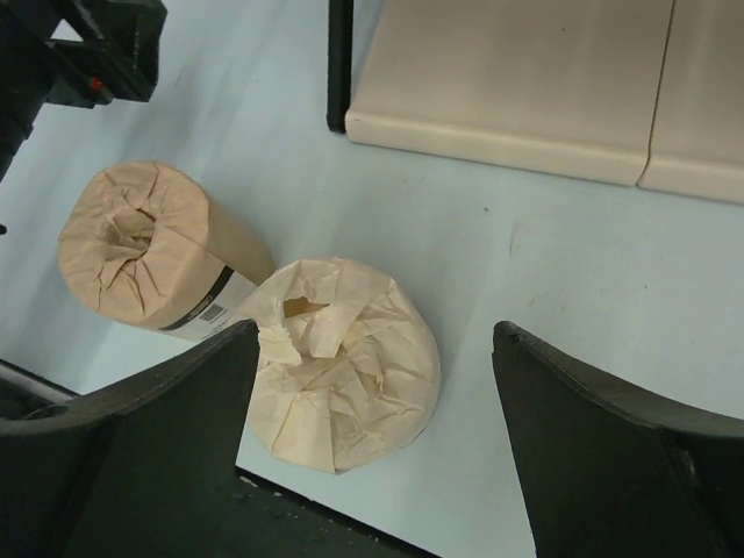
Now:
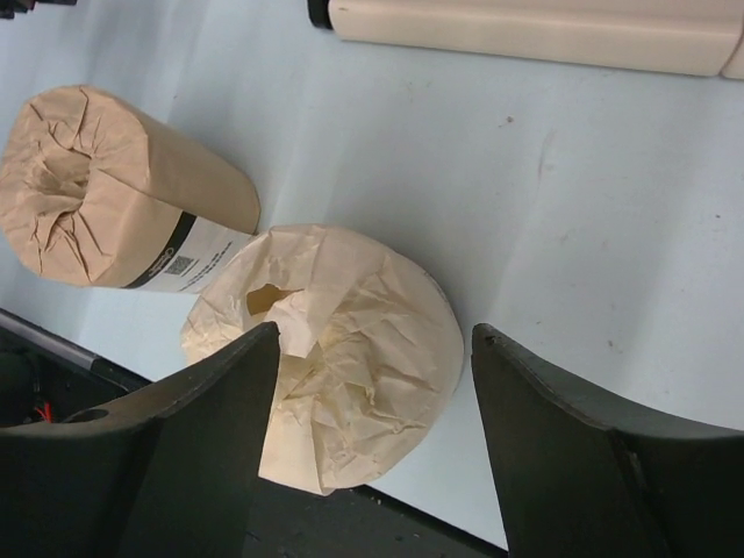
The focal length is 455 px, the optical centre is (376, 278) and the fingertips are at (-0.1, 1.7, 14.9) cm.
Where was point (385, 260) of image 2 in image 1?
[391, 283]
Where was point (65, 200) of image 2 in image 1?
[126, 250]
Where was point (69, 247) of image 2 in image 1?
[129, 288]
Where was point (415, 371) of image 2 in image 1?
[415, 366]
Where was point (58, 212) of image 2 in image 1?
[124, 258]
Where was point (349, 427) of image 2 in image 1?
[361, 411]
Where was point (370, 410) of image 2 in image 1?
[379, 395]
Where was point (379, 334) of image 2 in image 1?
[386, 338]
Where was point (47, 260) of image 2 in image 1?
[105, 299]
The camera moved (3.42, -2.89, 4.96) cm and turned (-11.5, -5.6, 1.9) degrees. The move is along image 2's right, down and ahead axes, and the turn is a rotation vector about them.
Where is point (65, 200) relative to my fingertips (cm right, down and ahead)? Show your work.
In image 1: (126, 250)
Lens distortion: small
Corrected for the turn = (126, 250) rotated by (11.5, 5.6, -1.9) degrees = (172, 167)
Shift in x = 172 - 65 = 107 px
Pixels from centre = 172 - 376 = -204 px
Depth = (focal length * move right - pixels from centre * move ahead) / shift = (455 * 3.42 - (-204) * 4.96) / 107 = (1556.1 - (-1011.84)) / 107 = 2567.94 / 107 = 24.0 cm
Right of the camera ~ -16.7 cm
Down from the camera ~ -4.2 cm
Offset = (right, down, depth) - fingertips = (-16.7, -4.2, 24.0) - (-0.1, 1.7, 14.9) = (-16.6, -5.9, 9.1) cm
Is that point where the fingertips would close? no
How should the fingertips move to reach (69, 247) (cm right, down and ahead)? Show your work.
In image 1: (129, 288)
Lens distortion: small
Corrected for the turn = (129, 288) rotated by (11.5, 5.6, -1.9) degrees = (180, 205)
Shift in x = 180 - 69 = 111 px
Pixels from centre = 180 - 376 = -196 px
Depth = (focal length * move right - pixels from centre * move ahead) / shift = (455 * 3.42 - (-196) * 4.96) / 111 = (1556.1 - (-972.16)) / 111 = 2528.26 / 111 = 22.8 cm
Right of the camera ~ -15.7 cm
Down from the camera ~ -1.6 cm
Offset = (right, down, depth) - fingertips = (-15.7, -1.6, 22.8) - (-0.1, 1.7, 14.9) = (-15.6, -3.3, 7.9) cm
Is that point where the fingertips would close? no
